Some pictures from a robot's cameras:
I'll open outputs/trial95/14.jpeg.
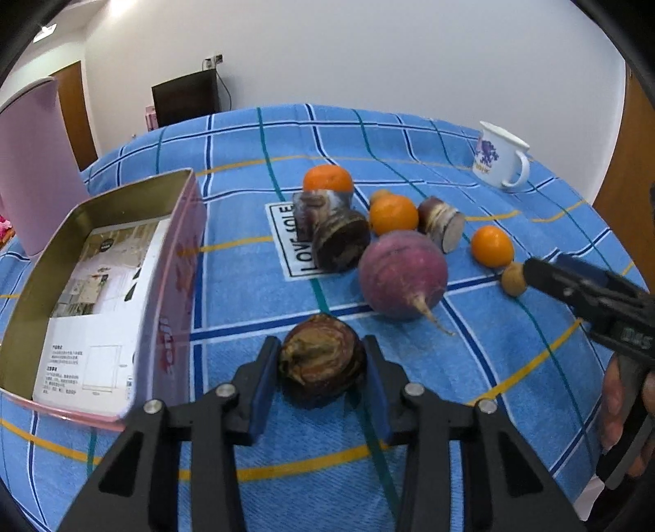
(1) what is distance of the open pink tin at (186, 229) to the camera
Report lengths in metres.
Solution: 0.152 m
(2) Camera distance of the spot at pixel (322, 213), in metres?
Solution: 0.165 m
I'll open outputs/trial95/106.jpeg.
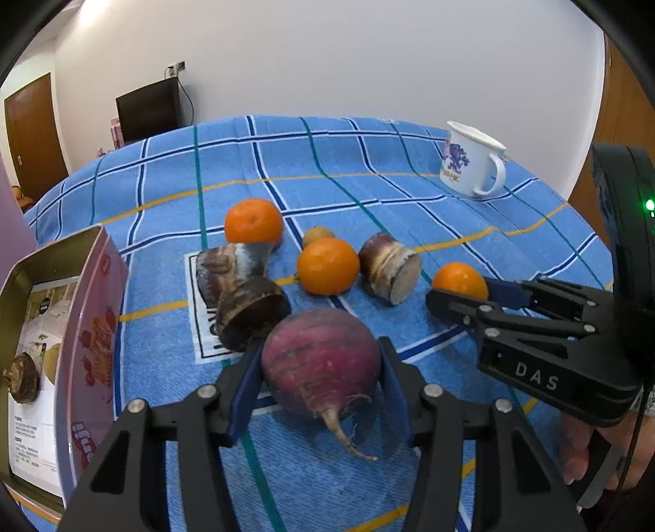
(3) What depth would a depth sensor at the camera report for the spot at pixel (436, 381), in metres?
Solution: 0.126 m
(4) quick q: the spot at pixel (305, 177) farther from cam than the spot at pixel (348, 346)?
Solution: yes
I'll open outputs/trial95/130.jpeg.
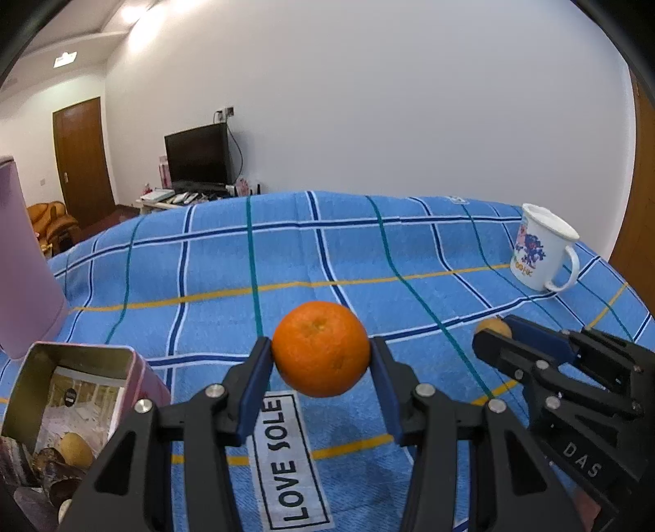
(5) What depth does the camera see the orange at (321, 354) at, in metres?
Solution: 0.100 m
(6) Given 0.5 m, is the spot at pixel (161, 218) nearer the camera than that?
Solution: yes
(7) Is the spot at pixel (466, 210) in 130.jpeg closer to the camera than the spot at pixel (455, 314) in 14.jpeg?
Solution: no
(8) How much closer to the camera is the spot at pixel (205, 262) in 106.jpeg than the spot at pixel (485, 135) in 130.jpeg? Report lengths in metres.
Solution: 0.695 m
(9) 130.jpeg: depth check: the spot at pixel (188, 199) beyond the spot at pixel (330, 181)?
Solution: yes
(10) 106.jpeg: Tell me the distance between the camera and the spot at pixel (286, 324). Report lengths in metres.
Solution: 0.101 m
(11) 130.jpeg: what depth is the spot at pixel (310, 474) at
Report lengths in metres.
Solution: 0.111 m
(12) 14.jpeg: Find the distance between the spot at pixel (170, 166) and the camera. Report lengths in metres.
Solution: 0.272 m
